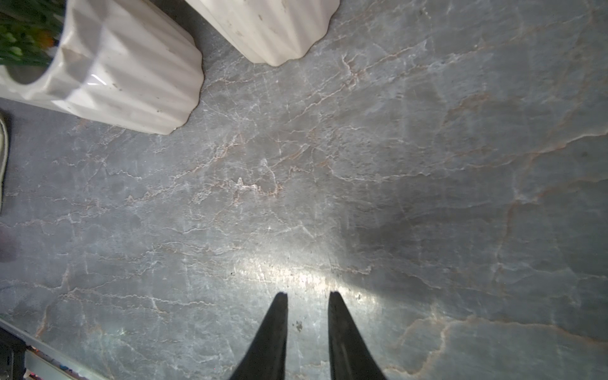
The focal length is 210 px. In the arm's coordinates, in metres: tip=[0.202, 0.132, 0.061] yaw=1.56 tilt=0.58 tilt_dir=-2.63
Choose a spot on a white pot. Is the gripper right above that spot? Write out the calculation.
White pot: pixel (123, 74)
Where the gripper would land: (330, 268)
Offset right in the image ≈ -0.117 m
Offset up in the image ≈ 0.113 m
Image right, in the arm's axes = (cos(yaw), sin(yaw)) = (cos(1.56), sin(1.56)) = (0.011, 1.000)
Image up, in the arm's axes = (-sin(yaw), cos(yaw)) = (-1.000, 0.011)
Move = offset right × image right + offset up × image up = -0.117 × (0.011, 1.000) + 0.113 × (-1.000, 0.011) = (-0.114, -0.116) m
New position = tip + move = (0.202, 0.132) + (-0.114, -0.116) = (0.088, 0.016) m
Length of the move = √((-0.114)² + (-0.116)²) = 0.163 m
Lined up (within 0.02 m)? 0.163 ≥ 0.02, so no
